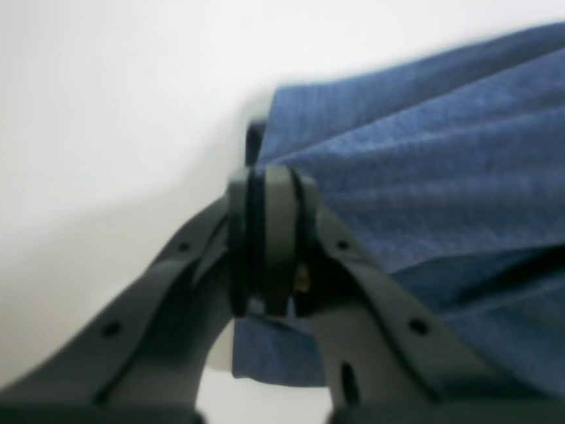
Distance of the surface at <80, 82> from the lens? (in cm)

22.2

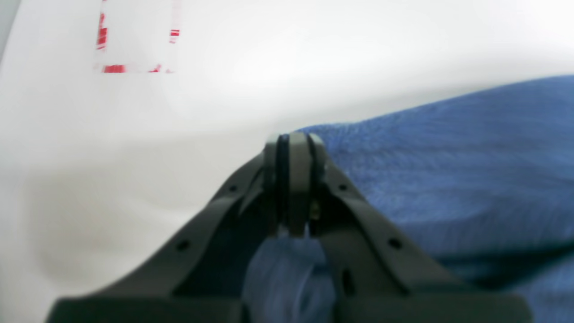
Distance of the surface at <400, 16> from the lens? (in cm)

21.3

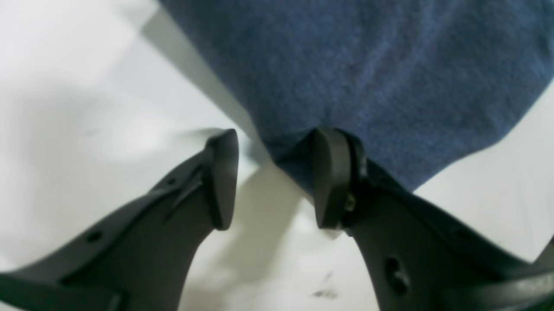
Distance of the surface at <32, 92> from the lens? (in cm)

10.8

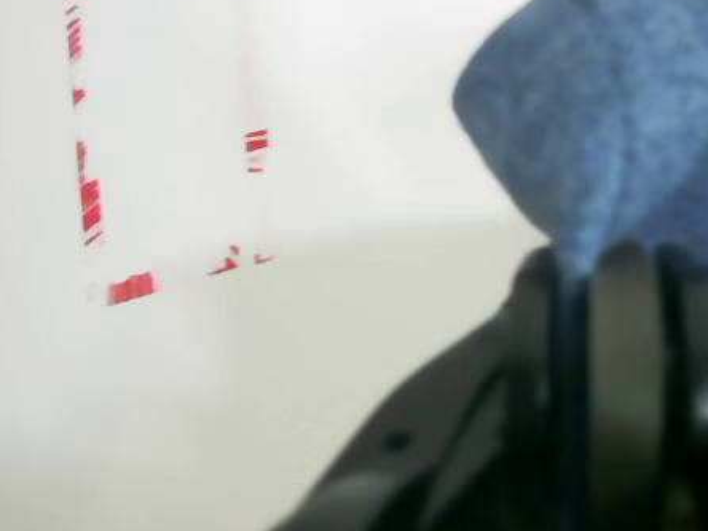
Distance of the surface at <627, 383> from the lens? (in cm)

8.8

